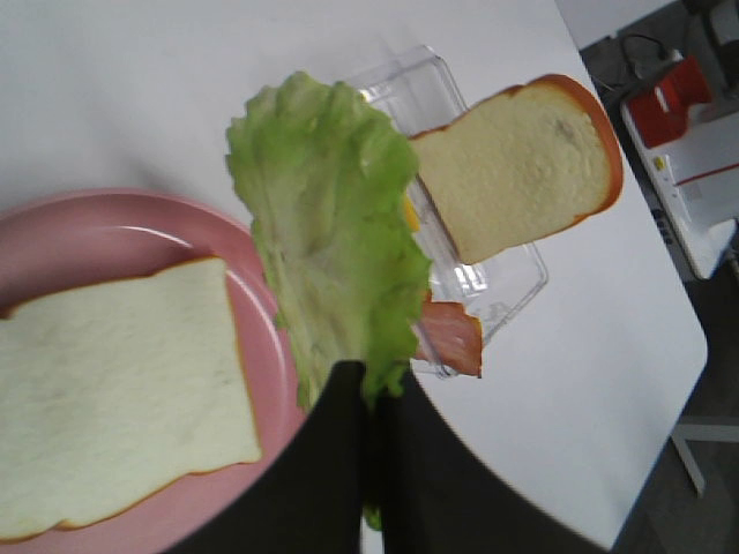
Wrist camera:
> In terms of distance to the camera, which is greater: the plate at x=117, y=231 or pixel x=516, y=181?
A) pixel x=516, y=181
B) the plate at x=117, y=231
A)
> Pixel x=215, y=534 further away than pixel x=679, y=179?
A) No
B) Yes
A)
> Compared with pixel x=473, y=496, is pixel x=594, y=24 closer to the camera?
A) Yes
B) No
B)
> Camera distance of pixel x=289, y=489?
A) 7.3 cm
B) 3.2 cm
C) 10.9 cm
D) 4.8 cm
A)
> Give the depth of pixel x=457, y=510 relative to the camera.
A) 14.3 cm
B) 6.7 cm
B)
